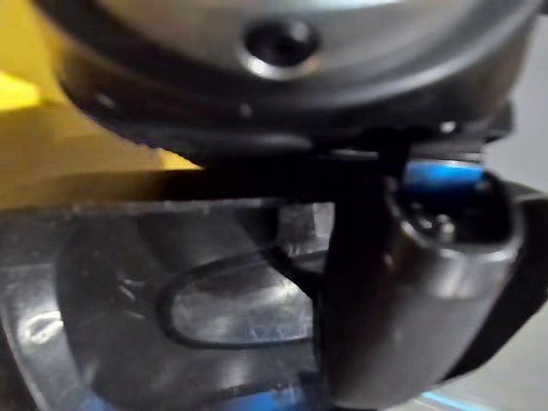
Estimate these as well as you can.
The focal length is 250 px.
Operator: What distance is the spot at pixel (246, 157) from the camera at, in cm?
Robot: It's roughly 6.9 centimeters from the lens.
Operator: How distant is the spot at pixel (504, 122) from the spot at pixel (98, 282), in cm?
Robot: It comes to 14.8 centimeters.
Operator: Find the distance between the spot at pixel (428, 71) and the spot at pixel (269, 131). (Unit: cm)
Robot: Close to 3.0 centimeters.
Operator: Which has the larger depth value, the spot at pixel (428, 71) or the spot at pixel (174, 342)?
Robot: The more distant is the spot at pixel (174, 342).
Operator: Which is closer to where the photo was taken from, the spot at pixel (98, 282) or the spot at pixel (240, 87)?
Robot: Pretty sure it's the spot at pixel (240, 87).
